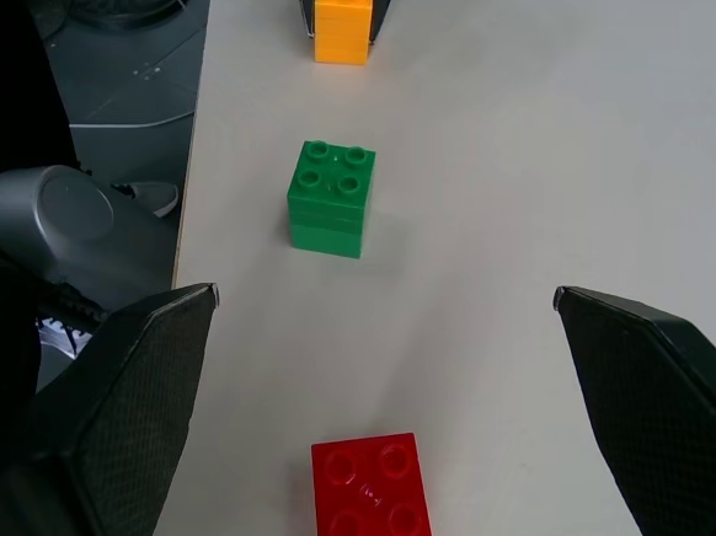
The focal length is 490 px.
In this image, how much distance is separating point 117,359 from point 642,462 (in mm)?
77

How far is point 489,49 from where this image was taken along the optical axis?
0.972 feet

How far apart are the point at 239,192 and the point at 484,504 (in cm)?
16.9

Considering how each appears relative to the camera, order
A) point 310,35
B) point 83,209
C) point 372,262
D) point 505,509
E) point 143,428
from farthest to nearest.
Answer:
point 83,209
point 310,35
point 372,262
point 505,509
point 143,428

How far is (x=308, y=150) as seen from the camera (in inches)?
7.73

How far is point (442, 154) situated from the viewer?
0.821 feet

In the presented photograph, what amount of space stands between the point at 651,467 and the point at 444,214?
169 mm

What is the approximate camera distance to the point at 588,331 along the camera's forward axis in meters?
0.09

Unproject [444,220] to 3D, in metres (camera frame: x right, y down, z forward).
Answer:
(0.041, -0.022, 0.229)

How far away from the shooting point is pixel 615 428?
80 mm

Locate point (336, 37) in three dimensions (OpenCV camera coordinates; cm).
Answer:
(-1.2, -12.8, 26.8)

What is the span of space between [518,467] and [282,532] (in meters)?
0.09

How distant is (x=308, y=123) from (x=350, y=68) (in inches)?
2.00

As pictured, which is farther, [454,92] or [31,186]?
[31,186]

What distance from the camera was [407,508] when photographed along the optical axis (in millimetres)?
134

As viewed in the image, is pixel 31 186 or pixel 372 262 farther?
pixel 31 186

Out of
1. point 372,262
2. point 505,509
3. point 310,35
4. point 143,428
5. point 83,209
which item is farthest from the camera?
point 83,209

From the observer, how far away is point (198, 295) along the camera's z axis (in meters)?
0.09

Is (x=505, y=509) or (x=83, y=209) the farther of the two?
(x=83, y=209)

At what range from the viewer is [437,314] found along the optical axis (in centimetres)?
20.4

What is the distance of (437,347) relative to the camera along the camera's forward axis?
19.6cm

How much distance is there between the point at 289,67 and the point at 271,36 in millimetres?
34

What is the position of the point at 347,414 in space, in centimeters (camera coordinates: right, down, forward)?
(-0.4, 5.4, 18.0)
